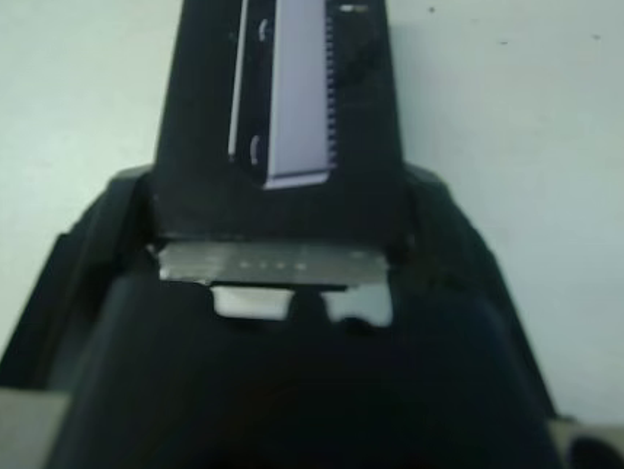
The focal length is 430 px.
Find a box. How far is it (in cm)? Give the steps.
Position in the image: (280, 150)
Edge pixels: (170, 77), (392, 77)
Span in the image = 392 − 170 = 222 px
Actual span ≈ 5.3 cm
Distance from the camera = focal length × actual span ÷ span in the image = 430 × 5.3 ÷ 222 = 10.3 cm
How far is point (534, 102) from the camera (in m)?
0.16
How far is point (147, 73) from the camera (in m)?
0.18
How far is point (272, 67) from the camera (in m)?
0.10
